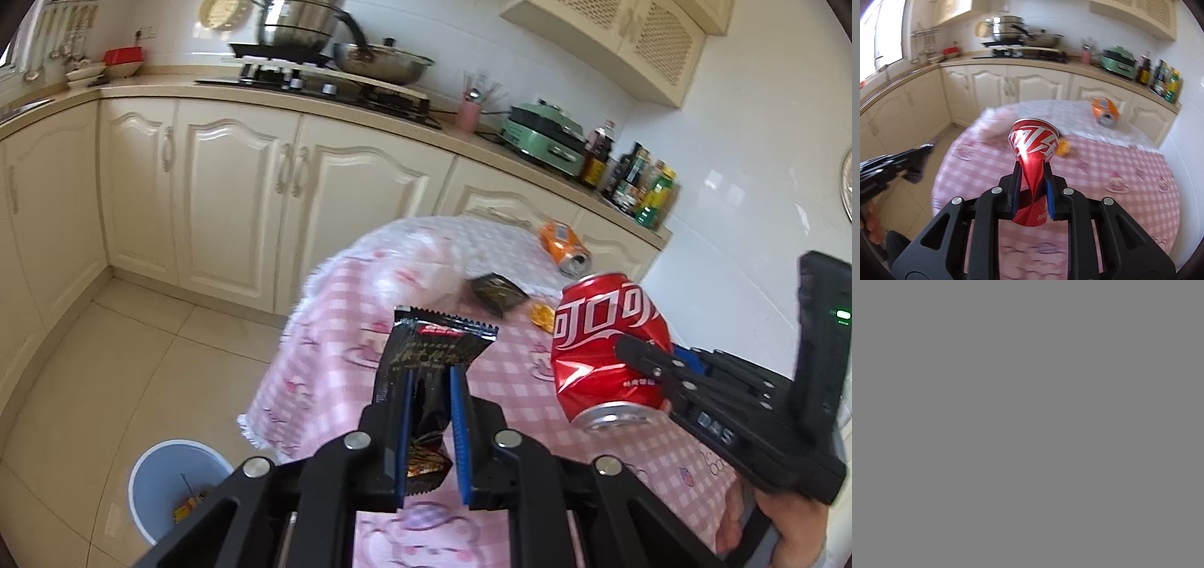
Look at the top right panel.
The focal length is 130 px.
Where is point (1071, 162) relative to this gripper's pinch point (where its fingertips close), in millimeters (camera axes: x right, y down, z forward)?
(73, 22, 116)

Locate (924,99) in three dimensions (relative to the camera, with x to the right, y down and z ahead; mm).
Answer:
(-1038, -314, 928)

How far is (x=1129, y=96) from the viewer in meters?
0.619

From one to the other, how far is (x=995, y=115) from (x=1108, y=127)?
0.310m

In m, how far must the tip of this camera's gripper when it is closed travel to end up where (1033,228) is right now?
0.095

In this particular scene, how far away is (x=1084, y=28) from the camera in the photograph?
87.1 centimetres

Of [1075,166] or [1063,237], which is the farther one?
[1075,166]

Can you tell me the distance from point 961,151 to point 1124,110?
2.823ft

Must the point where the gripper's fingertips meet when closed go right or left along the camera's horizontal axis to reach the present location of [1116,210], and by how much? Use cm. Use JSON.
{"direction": "right", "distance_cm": 4.7}

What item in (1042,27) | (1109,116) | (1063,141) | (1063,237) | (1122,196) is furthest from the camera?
(1042,27)

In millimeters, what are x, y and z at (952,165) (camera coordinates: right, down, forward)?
(-153, 62, 216)

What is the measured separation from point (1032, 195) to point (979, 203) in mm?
46

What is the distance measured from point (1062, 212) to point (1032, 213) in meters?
0.042

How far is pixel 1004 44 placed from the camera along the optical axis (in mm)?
918

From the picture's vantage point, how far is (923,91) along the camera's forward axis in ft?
2.915

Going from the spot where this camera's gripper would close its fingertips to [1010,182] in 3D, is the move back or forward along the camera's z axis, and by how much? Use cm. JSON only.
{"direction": "back", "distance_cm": 3.9}

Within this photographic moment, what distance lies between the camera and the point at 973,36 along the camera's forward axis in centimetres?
124.5

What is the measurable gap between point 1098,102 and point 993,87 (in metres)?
0.789

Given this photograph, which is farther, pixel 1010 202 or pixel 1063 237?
pixel 1063 237

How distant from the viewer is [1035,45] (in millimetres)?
803

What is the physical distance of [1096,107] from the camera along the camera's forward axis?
1.169 feet

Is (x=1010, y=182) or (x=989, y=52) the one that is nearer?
(x=1010, y=182)

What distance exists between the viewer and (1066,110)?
1.322 feet

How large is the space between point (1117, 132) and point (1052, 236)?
1.052ft

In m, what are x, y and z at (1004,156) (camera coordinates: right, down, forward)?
(-0.054, 0.046, 0.247)

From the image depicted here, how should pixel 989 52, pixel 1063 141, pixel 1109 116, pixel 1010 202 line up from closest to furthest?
1. pixel 1010 202
2. pixel 1063 141
3. pixel 1109 116
4. pixel 989 52

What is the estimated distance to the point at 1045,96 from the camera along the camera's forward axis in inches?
32.87
